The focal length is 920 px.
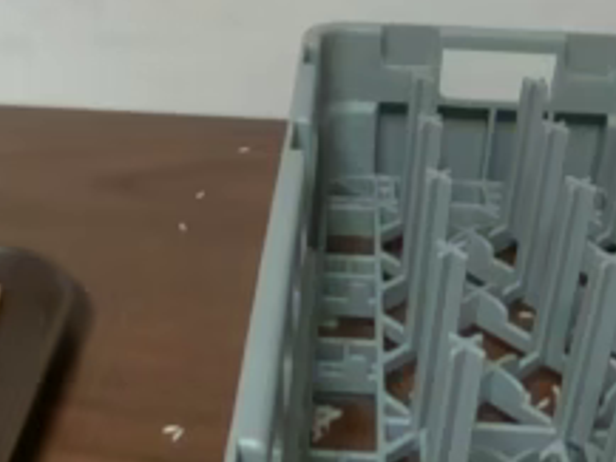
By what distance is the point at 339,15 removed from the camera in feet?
1.890

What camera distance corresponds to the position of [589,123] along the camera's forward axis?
1.588 feet

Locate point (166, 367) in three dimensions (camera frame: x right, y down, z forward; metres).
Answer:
(-0.059, 0.057, 0.384)

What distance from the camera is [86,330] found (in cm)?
40.4

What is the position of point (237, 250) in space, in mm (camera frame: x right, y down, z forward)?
(-36, 10, 470)

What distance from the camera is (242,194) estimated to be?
52.4 centimetres

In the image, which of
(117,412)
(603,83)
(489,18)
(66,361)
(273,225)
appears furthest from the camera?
(489,18)

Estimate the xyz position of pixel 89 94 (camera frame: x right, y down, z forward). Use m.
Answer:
(-0.145, -0.090, 0.614)

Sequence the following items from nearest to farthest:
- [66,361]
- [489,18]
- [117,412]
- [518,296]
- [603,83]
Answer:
[117,412], [66,361], [518,296], [603,83], [489,18]

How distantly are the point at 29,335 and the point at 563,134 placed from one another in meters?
0.256

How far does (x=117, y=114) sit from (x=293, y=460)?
39.6 cm

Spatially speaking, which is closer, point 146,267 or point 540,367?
point 540,367

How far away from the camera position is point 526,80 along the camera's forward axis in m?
0.459

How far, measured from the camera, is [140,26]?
0.588 metres

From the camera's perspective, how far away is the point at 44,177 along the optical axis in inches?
21.02

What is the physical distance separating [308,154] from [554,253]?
0.357ft

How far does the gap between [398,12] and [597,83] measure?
0.479 feet

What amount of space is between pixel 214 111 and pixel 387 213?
0.600 feet

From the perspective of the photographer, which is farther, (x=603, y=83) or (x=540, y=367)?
(x=603, y=83)

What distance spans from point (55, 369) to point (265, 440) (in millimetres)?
194

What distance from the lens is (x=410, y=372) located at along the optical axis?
375mm

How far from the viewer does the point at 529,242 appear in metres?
0.435

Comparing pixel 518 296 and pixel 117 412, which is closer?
pixel 117 412
